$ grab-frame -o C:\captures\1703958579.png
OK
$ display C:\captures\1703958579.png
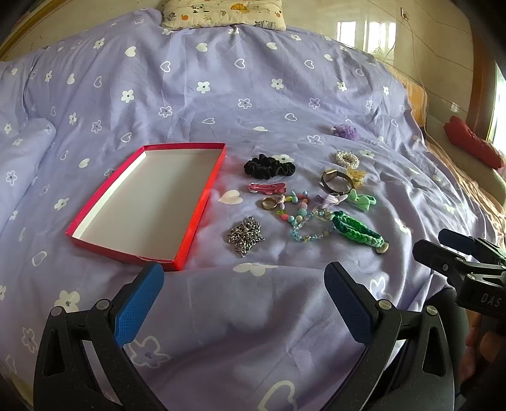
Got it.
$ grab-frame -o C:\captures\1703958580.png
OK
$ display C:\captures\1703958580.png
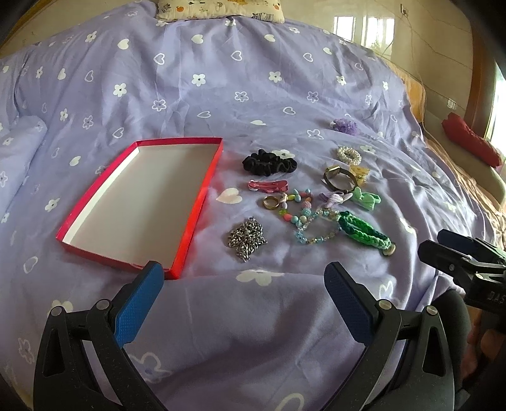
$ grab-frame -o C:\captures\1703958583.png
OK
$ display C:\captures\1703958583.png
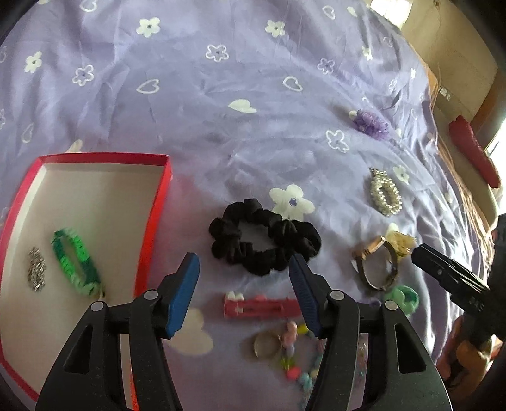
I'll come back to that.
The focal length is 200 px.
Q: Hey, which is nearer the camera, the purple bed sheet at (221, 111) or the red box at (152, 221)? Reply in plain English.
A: Weighing the purple bed sheet at (221, 111) against the red box at (152, 221) for camera distance, the nearer is the red box.
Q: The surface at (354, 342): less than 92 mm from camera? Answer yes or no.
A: yes
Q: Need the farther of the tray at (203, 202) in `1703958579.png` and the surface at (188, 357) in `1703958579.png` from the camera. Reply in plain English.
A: For the tray at (203, 202) in `1703958579.png` versus the surface at (188, 357) in `1703958579.png`, the deeper object is the tray at (203, 202) in `1703958579.png`.
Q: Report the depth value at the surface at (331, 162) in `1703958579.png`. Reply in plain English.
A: The z-distance from the camera to the surface at (331, 162) in `1703958579.png` is 371 mm.
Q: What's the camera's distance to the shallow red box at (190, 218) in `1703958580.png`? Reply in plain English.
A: The distance from the camera to the shallow red box at (190, 218) in `1703958580.png` is 217 mm.
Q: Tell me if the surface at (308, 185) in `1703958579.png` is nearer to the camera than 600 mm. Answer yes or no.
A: yes
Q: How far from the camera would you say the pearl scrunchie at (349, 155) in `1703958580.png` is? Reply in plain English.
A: The camera sees the pearl scrunchie at (349, 155) in `1703958580.png` at a depth of 378 mm.
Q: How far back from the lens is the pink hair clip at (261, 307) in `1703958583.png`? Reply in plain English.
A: Seen from the camera, the pink hair clip at (261, 307) in `1703958583.png` lies at a depth of 131 mm.
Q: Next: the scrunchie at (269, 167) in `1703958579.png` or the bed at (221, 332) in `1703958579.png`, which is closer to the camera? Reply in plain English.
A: In the comparison between the scrunchie at (269, 167) in `1703958579.png` and the bed at (221, 332) in `1703958579.png`, the closer to the camera is the bed.
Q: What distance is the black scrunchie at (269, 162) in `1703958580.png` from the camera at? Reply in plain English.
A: The camera is separated from the black scrunchie at (269, 162) in `1703958580.png` by 321 mm.
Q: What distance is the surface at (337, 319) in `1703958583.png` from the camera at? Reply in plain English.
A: The camera sees the surface at (337, 319) in `1703958583.png` at a depth of 59 mm.
